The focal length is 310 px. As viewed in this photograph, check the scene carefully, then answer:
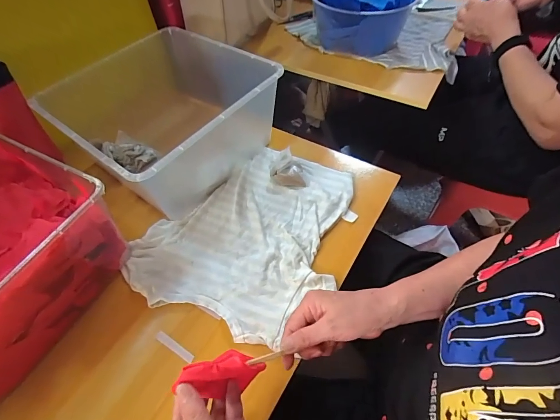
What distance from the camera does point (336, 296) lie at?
0.344 m

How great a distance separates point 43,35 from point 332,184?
0.752m

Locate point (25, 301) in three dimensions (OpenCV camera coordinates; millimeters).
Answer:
(-277, 100, 341)

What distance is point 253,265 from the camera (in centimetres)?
44.9

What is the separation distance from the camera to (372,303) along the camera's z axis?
1.101 ft

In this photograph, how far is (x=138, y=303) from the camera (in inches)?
17.09

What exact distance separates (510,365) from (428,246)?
0.695m

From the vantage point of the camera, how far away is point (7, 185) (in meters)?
0.430

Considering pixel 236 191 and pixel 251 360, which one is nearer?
pixel 251 360

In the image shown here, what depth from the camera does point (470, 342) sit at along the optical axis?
0.238 metres

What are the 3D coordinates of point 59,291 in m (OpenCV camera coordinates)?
(-0.267, 0.099, 0.379)

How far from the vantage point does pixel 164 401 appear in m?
0.364

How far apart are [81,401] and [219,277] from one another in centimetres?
21.2

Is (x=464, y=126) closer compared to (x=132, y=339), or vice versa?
(x=132, y=339)

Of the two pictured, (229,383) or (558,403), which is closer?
(558,403)

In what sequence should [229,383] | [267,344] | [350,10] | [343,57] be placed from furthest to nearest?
1. [343,57]
2. [350,10]
3. [267,344]
4. [229,383]

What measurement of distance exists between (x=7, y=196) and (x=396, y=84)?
2.203 ft

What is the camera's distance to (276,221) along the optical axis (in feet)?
1.627

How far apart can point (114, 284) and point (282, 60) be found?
55.6cm

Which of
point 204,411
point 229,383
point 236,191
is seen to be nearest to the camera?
point 204,411

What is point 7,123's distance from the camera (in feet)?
1.555

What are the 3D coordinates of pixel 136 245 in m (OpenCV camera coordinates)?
(-0.218, 0.054, 0.476)

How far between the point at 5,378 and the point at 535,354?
1.694 feet
